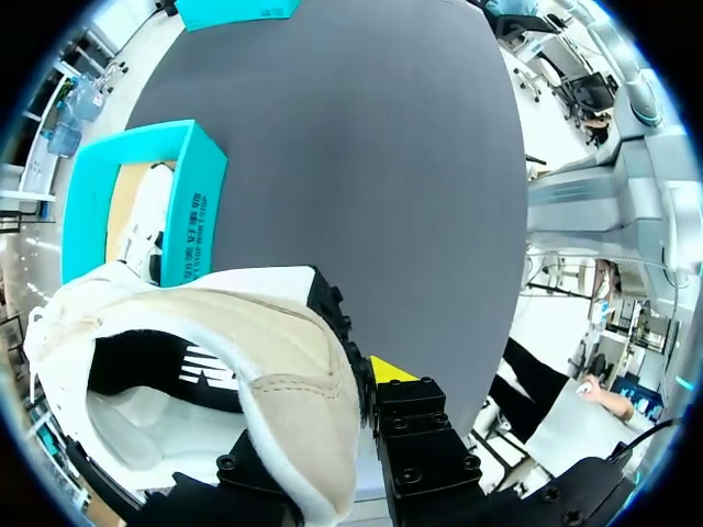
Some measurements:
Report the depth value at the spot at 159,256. 25.1 cm.
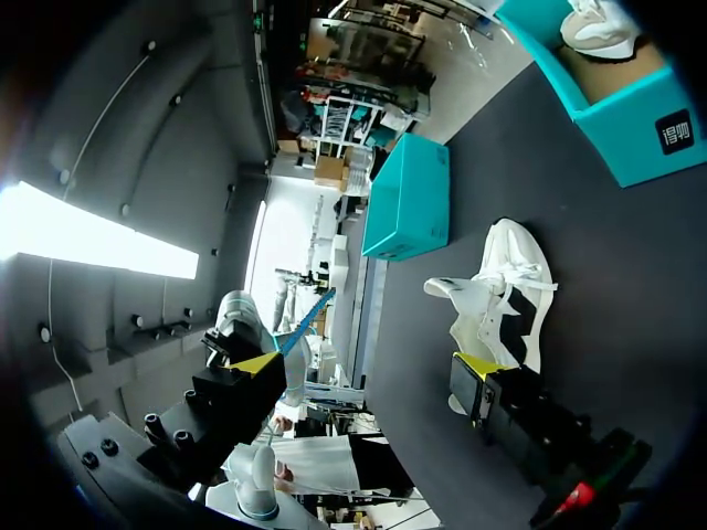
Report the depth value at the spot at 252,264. 445.5 cm.
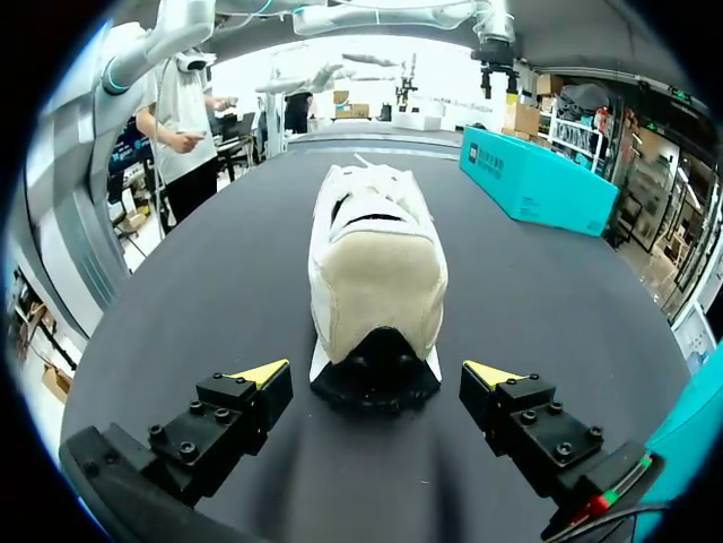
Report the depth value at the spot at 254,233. 31.4 cm.
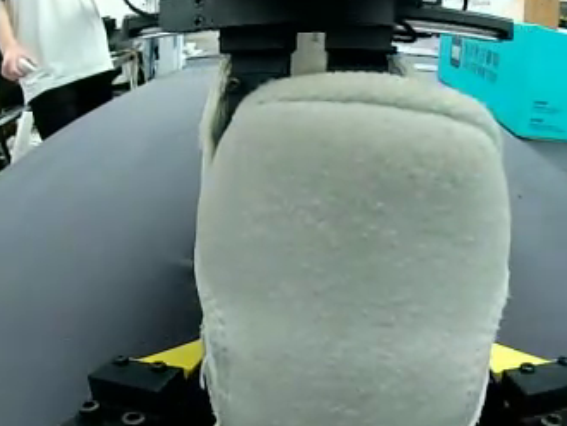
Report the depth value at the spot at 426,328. 5.6 cm.
